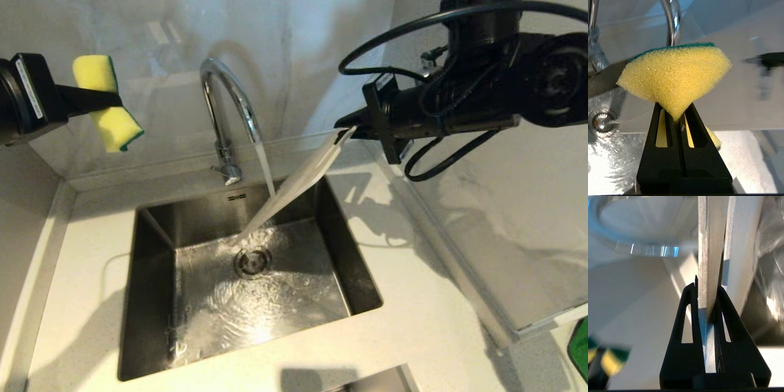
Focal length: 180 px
Input: how far away is the surface at 740,22 from the camera in this shot
Output: about 53.1 centimeters
Input: i need the depth for the surface at 769,153
Output: about 63.4 centimeters
Input: Roughly how far is the surface at 759,146 from the surface at 740,22 in the actual scene?
Output: about 41.2 centimeters
Input: how far is it the surface at 780,139 to the surface at 607,81
Output: about 59.1 centimeters
Input: Is distance camera to the surface at 780,139 smaller than 140 centimeters?
Output: yes
Input: Estimate the distance that separates the surface at 621,151 and the surface at 609,114.
Output: about 13.9 centimeters
Input: How far back from the lens is the surface at 609,114?
Output: about 62.5 centimeters
Input: Distance of the surface at 621,151 from the lens?
Output: about 60.9 centimeters
